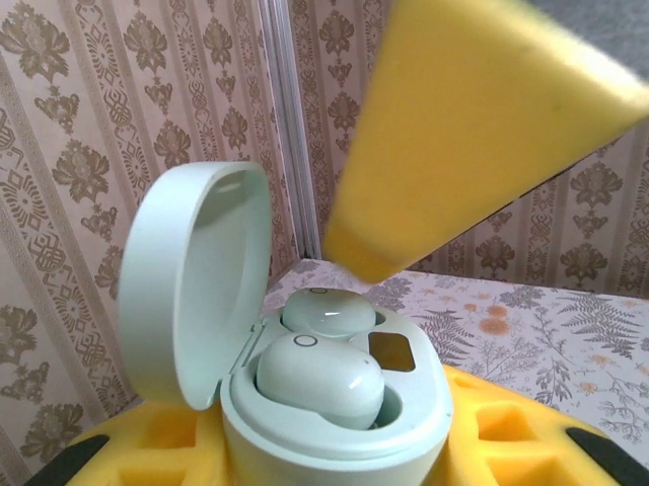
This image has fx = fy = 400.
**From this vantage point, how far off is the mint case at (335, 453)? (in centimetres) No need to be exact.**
about 5 centimetres

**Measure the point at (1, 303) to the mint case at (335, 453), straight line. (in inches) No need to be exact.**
about 19 inches

